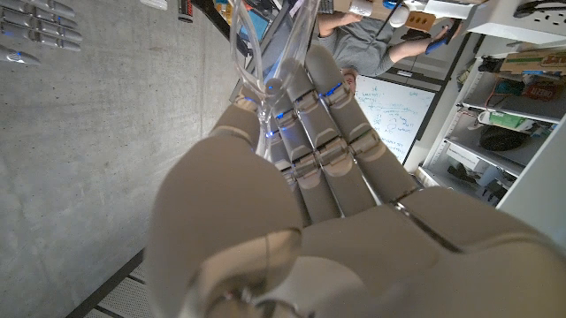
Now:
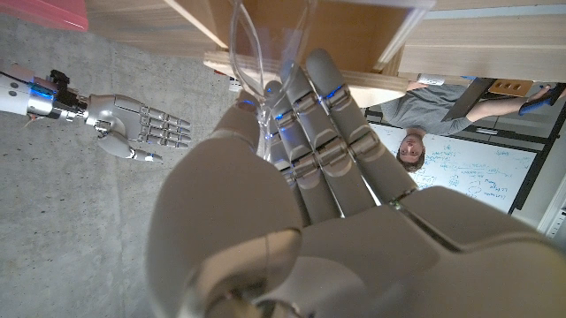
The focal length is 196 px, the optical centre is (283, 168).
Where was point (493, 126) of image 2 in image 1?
[410, 69]
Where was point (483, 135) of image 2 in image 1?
[402, 77]
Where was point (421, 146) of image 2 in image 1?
[355, 86]
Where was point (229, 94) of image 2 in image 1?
[143, 12]
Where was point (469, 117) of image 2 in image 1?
[391, 58]
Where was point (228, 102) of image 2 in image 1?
[145, 22]
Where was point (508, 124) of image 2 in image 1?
[420, 68]
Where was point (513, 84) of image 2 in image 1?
[422, 18]
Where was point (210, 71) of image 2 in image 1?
out of view
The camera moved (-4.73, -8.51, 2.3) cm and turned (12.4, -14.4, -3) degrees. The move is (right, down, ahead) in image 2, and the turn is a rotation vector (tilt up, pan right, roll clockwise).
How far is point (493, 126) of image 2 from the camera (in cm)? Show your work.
In image 1: (410, 69)
Lens distortion: small, but non-square pixels can throw off triangulation
Depth by eye: about 154.0 cm
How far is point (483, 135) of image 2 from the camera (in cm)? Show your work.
In image 1: (402, 77)
Lens distortion: small, but non-square pixels can throw off triangulation
Depth by eye: about 157.0 cm
